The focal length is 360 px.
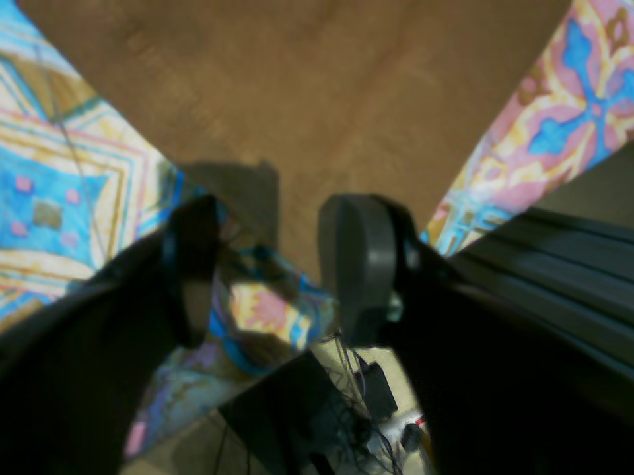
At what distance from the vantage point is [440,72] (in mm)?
125

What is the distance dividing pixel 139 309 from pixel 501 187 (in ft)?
0.44

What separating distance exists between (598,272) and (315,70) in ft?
0.70

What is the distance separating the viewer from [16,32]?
0.09m

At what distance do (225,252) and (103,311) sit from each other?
0.180 feet

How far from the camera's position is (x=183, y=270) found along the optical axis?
0.09 metres

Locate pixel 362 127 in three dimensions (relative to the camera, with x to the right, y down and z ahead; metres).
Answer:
(0.015, -0.037, 0.122)

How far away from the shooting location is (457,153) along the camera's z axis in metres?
0.14

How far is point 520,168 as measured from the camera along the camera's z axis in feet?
0.47

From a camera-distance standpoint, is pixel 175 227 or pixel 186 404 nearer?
pixel 175 227

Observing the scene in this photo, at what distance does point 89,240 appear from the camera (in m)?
0.10

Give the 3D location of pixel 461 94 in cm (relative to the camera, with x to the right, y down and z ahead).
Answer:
(5.0, -5.0, 13.0)

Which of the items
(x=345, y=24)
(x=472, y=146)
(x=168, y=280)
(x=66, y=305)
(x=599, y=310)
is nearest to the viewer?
(x=66, y=305)

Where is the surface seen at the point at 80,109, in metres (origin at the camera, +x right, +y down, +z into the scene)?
(-0.066, -0.036, 0.095)

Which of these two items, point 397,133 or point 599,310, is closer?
point 397,133

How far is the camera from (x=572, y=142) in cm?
14.8

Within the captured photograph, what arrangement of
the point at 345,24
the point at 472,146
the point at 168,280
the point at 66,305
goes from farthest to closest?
1. the point at 472,146
2. the point at 345,24
3. the point at 168,280
4. the point at 66,305

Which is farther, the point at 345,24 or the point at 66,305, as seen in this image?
the point at 345,24

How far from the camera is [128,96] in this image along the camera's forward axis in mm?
98

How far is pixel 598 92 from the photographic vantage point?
0.480 feet

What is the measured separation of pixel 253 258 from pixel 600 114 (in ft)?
0.48

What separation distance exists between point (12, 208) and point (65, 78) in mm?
40

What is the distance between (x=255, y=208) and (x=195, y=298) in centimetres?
3.8
